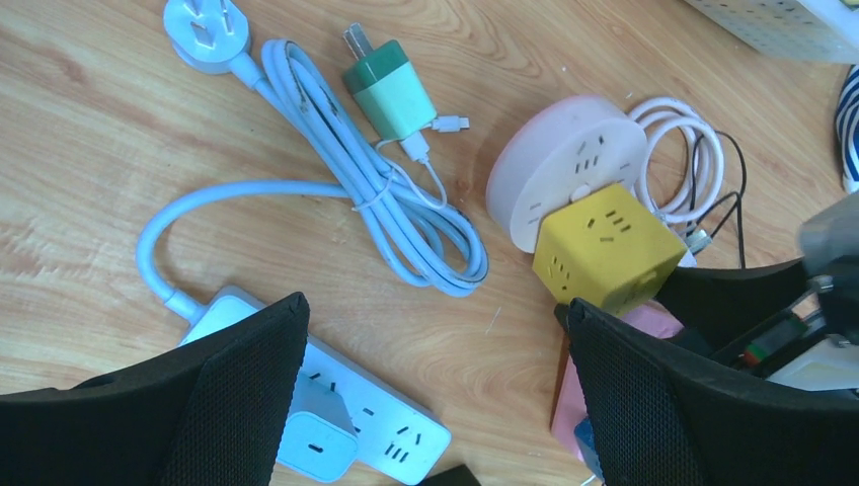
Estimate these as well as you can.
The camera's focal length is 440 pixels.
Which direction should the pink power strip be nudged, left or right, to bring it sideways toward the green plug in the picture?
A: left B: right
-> A
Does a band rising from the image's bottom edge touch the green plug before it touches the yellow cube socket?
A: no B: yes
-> A
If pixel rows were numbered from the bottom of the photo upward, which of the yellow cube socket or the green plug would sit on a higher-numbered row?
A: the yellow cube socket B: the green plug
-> B
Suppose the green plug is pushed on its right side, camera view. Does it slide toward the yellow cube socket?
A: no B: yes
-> A
